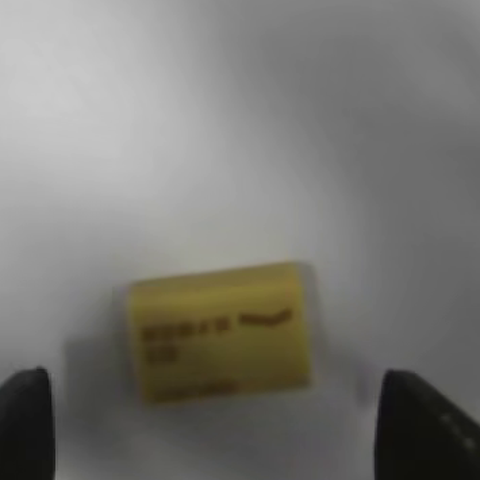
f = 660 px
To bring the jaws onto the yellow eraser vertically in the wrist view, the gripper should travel 1.7cm up.
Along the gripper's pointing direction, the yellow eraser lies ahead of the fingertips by 0.7cm.
